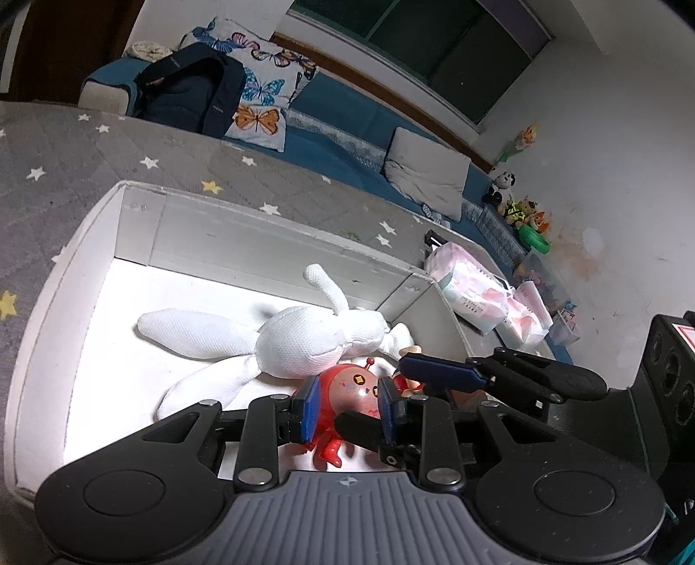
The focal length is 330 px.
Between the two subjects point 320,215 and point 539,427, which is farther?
point 320,215

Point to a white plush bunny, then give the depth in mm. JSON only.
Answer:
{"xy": [304, 343], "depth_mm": 196}

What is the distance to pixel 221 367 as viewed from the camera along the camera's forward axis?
181mm

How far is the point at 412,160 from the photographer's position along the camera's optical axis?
1.801 m

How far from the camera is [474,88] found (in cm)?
231.8

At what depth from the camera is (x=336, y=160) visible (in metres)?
1.557

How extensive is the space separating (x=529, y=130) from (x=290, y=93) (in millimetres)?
1930

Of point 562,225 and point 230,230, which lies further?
point 562,225

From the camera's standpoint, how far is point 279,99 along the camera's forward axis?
1.253 m

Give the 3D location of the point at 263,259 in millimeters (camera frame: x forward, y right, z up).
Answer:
(240, -66, 35)

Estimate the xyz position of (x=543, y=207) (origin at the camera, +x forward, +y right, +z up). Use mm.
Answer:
(2053, 1465, 742)

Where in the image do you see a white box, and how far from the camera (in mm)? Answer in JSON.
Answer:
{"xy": [278, 220], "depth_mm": 225}

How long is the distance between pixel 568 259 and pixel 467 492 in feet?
7.832

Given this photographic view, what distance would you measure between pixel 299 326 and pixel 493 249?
2.207 metres

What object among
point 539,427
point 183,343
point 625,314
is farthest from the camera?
point 625,314

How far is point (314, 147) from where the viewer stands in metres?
1.523

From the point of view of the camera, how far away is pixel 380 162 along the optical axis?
1.848m

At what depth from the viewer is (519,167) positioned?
223.2cm

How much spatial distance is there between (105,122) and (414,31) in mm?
2644
